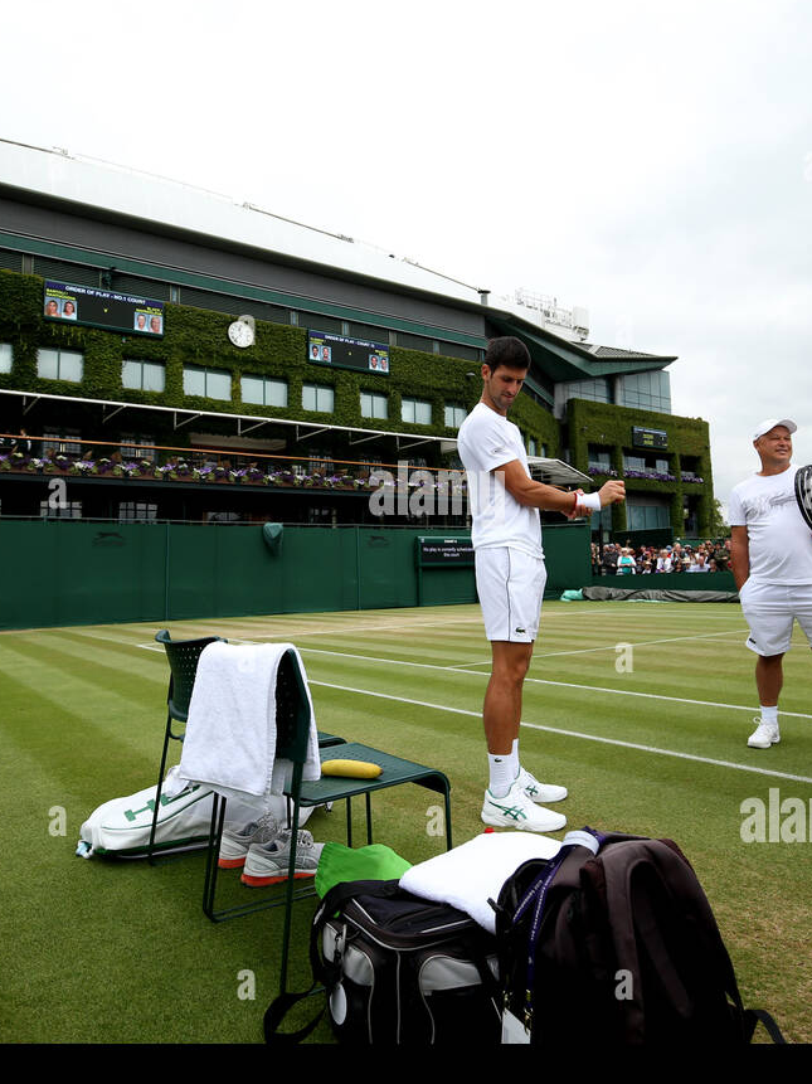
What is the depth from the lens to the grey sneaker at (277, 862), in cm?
342.2
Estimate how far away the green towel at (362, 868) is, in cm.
281.1
